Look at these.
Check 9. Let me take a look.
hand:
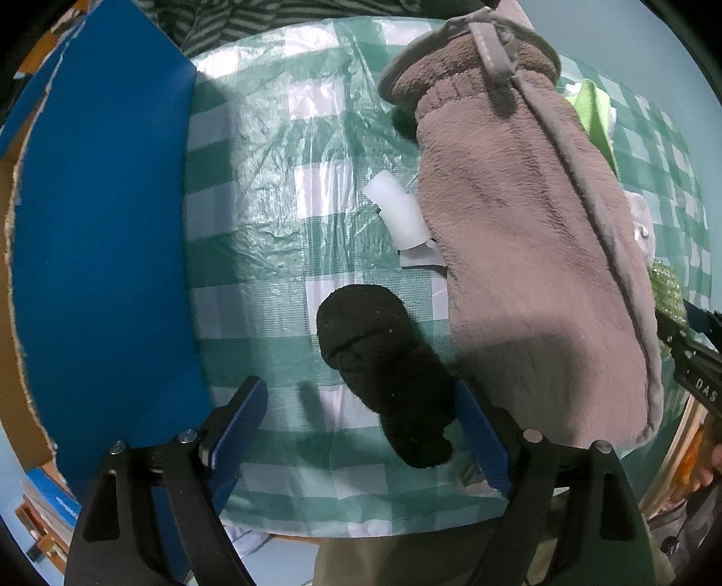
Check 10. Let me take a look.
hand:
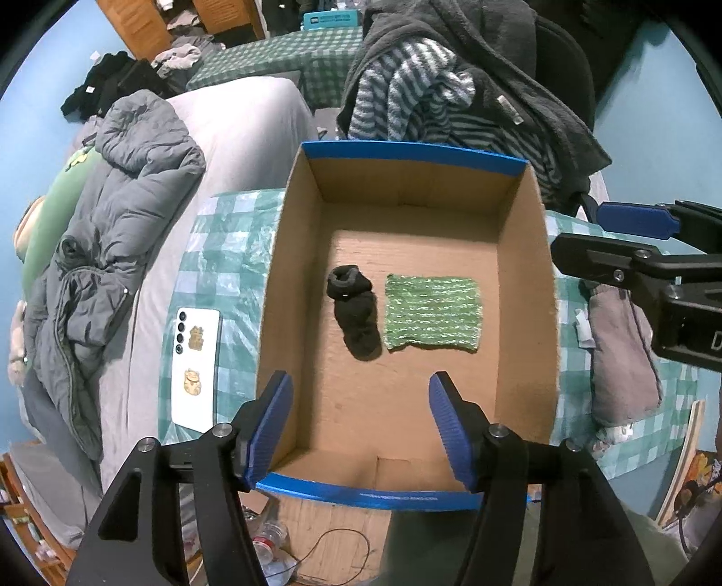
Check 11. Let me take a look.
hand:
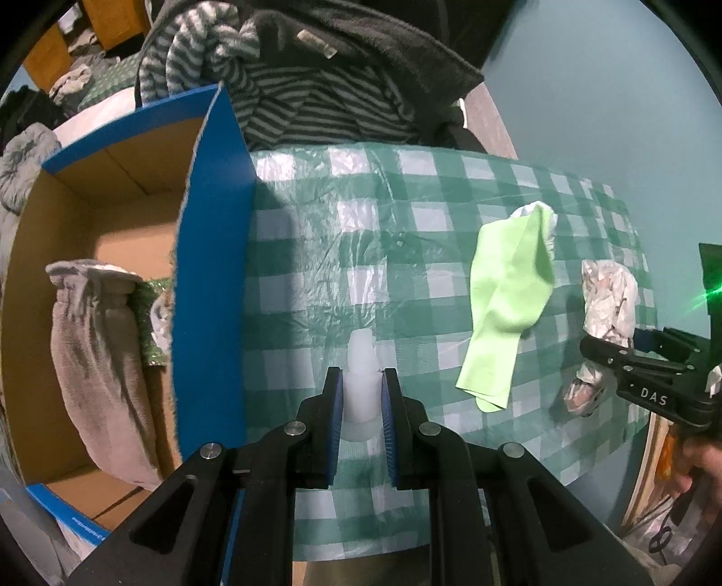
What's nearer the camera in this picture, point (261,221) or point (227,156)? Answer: Point (227,156)
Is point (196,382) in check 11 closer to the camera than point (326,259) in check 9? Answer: Yes
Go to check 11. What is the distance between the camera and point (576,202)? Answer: ~26.3 centimetres
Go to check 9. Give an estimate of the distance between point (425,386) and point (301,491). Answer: ~12.4 centimetres
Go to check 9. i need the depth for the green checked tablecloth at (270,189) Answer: ~13.3 centimetres
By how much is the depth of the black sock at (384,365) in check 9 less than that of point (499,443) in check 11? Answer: 9.1 centimetres
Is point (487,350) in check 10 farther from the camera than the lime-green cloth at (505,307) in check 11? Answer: Yes
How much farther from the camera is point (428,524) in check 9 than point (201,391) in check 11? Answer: 4.7 centimetres
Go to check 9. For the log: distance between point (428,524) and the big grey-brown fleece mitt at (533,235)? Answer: ~20.8 centimetres
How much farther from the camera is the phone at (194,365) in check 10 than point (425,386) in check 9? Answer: 18.8 centimetres
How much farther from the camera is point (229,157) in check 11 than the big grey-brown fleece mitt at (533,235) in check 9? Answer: 5.4 centimetres
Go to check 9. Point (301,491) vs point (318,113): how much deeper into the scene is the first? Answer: ~2.9 centimetres
